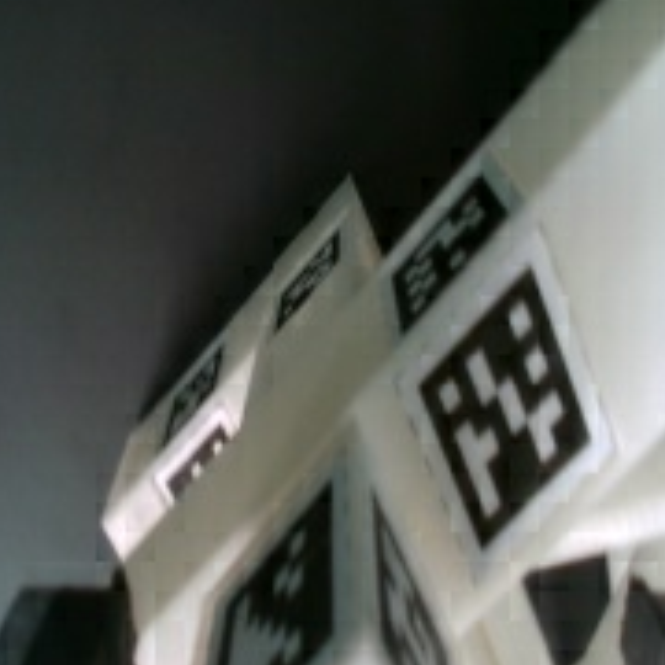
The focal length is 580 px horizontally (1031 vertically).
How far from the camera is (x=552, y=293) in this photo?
0.273 feet

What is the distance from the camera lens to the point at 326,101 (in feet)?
0.592

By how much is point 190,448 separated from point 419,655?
0.106 m

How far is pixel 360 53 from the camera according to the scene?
17.8cm

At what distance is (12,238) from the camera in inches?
7.46

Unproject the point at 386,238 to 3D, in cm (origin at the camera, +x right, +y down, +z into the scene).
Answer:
(1.7, -1.7, 18.9)

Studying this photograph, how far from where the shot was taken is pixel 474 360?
0.280 ft

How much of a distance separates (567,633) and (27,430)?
0.196 meters

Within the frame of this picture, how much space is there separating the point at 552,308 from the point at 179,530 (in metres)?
0.069

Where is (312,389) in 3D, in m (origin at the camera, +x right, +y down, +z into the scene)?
(-0.004, 0.006, 0.103)

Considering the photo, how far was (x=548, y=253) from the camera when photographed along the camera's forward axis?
8.2 centimetres

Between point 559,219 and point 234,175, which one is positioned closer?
point 559,219

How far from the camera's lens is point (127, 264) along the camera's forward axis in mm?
191

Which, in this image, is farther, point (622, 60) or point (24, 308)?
point (24, 308)

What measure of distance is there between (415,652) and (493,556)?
0.082ft

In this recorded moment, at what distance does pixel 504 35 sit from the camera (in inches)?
6.94

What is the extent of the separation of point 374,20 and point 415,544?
0.112 meters

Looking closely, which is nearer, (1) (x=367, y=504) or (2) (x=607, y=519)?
(1) (x=367, y=504)

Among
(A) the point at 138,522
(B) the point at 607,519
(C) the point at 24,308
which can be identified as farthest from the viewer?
(C) the point at 24,308

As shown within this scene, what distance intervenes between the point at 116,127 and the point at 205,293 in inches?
1.56

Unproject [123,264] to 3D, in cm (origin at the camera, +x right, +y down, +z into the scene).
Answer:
(-6.8, -1.3, 19.1)

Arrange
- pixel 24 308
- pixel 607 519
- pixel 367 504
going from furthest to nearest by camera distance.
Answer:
pixel 24 308 > pixel 607 519 > pixel 367 504

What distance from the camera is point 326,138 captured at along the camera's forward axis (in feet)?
0.599
